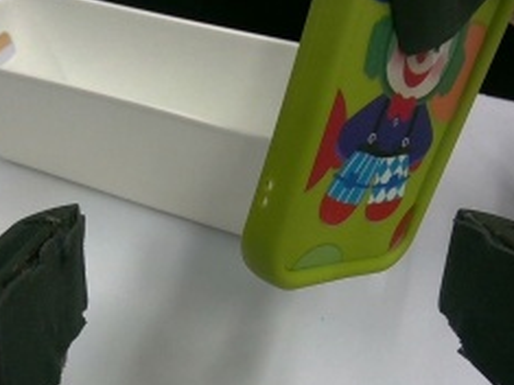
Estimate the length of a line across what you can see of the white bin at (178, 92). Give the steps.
Physical span ~ 12.5 cm
Edges: (75, 181), (128, 10)
Span in pixels = sqrt((128 - 75)**2 + (181 - 10)**2) = 179 px
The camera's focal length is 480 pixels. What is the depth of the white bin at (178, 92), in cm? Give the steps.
Depth = focal length * physical span / span in pixels = 480 * 12.5 / 179 = 33.5 cm
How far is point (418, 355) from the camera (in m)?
0.27
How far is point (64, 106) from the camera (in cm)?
28.3
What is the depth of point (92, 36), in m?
0.35
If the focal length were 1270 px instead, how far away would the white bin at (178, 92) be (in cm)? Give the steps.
Depth = focal length * physical span / span in pixels = 1270 * 12.5 / 179 = 88.7 cm
